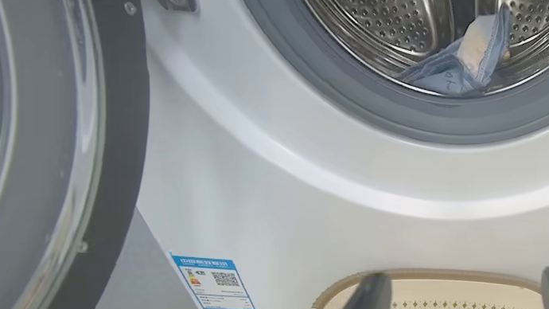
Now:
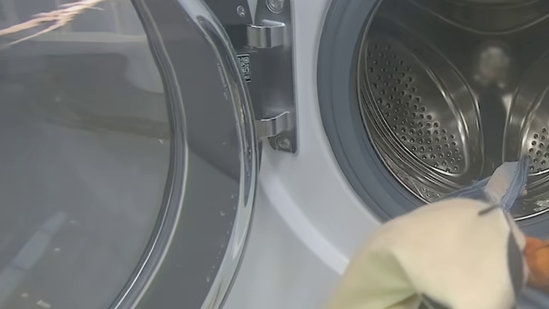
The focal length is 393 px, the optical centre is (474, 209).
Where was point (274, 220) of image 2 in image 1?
[191, 108]
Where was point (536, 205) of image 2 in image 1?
[519, 77]
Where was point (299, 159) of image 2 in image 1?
[204, 22]
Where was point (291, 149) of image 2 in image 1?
[189, 6]
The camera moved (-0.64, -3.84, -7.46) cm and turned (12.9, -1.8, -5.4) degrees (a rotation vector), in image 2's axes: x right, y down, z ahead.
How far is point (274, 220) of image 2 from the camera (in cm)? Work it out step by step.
Same point in image 1: (191, 108)
Lens distortion: too large to triangulate
Depth ≈ 41.2 cm
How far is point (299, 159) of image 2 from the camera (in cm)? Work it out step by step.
Same point in image 1: (204, 22)
Lens distortion: too large to triangulate
Depth ≈ 39.9 cm
